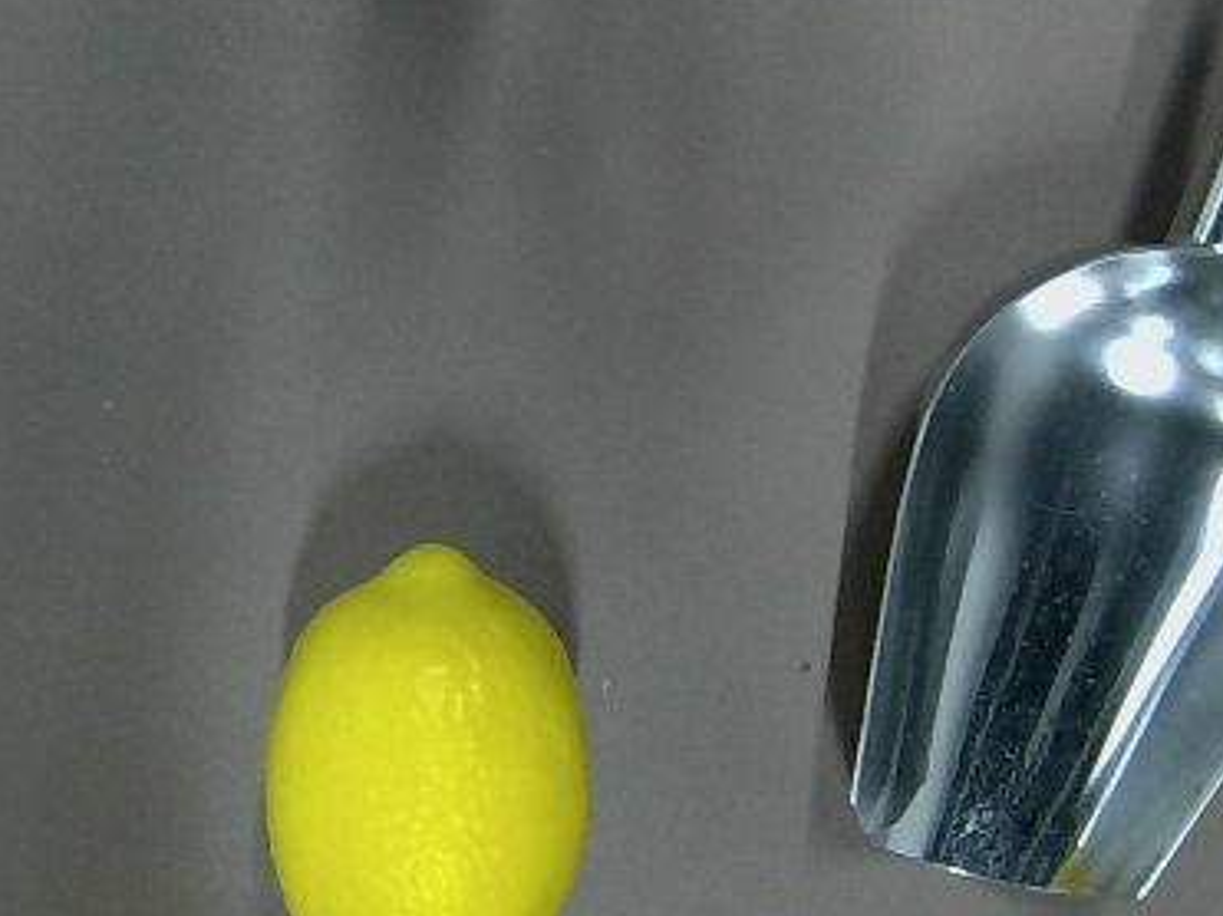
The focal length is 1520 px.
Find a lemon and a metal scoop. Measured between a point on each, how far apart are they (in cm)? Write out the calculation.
Lemon: pixel (423, 746), depth: about 27.7 cm
Metal scoop: pixel (1148, 459), depth: about 32.0 cm
Gap across the image: about 15.8 cm
Depth gap = 32.0 - 27.7 = 4.3 cm
Total distance = sqrt(gap across the image^2 + depth gap^2) = sqrt(15.8^2 + 4.3^2) = 16.4 cm
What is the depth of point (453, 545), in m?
0.340
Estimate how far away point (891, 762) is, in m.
0.333
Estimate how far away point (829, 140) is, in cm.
34.7
